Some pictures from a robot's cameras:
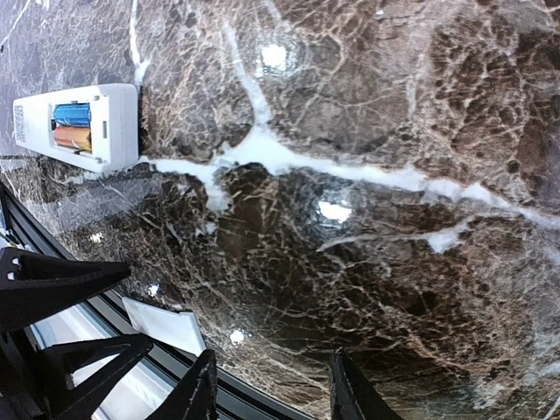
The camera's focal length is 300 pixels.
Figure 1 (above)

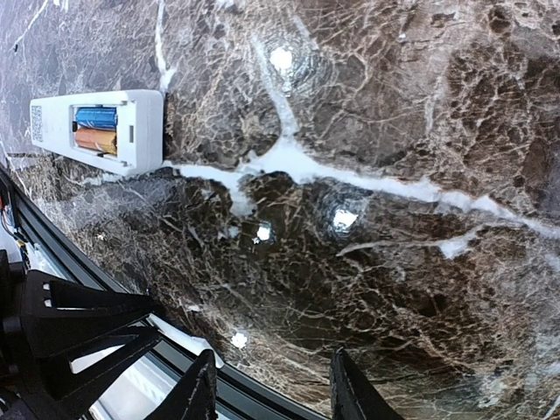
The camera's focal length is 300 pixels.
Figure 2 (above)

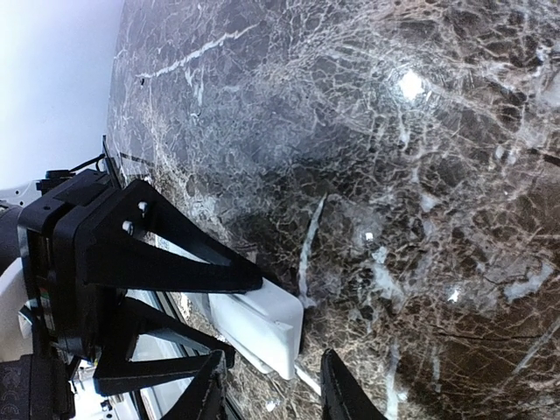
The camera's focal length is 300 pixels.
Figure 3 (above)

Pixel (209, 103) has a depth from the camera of 17.8 centimeters.
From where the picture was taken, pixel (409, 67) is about 7.8 centimeters away.
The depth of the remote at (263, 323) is 11.9 centimeters.
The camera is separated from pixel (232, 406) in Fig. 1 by 14.6 centimeters.
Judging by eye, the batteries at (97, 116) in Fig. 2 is 11.6 centimeters from the camera.
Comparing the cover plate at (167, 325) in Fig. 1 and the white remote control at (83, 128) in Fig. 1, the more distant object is the cover plate.
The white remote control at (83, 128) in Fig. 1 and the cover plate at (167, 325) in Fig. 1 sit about 10.6 centimeters from each other.
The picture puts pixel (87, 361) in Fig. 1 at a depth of 15.0 centimeters.
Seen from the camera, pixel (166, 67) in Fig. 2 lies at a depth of 11.2 centimeters.
